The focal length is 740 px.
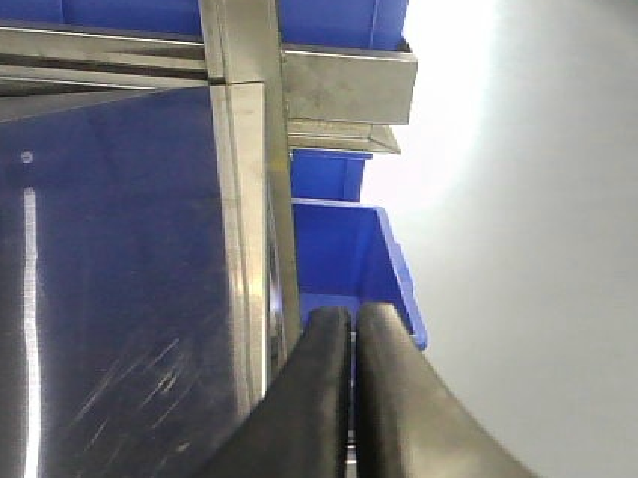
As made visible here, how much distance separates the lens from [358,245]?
1292 mm

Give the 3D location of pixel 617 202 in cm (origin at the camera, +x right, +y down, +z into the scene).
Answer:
(80.3, -9.7, 198.7)

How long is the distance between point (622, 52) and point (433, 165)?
4.335 ft

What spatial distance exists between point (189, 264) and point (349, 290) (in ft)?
3.077

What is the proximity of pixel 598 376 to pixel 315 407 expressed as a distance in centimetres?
148.0

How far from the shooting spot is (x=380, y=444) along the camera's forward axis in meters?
0.085

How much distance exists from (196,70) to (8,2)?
192mm

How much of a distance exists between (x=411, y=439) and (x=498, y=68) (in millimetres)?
2966

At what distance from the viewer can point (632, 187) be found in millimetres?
2046

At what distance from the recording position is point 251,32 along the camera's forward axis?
0.629m

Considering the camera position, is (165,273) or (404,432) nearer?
(404,432)

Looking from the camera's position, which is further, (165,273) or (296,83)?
(296,83)

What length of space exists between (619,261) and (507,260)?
25.9cm

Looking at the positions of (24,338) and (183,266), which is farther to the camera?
(183,266)

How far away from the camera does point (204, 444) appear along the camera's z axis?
12.12 inches

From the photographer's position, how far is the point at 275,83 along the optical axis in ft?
2.144

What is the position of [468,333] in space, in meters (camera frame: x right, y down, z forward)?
(0.310, 0.197, 1.566)

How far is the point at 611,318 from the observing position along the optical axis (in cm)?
158.3

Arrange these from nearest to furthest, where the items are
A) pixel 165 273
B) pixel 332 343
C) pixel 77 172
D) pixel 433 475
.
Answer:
1. pixel 433 475
2. pixel 332 343
3. pixel 165 273
4. pixel 77 172

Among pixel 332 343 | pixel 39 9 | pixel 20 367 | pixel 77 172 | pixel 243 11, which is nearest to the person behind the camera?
pixel 332 343

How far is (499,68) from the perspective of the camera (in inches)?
113.28

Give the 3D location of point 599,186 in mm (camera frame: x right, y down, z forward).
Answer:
(784, -147, 2061)

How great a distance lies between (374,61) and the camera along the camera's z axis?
705mm
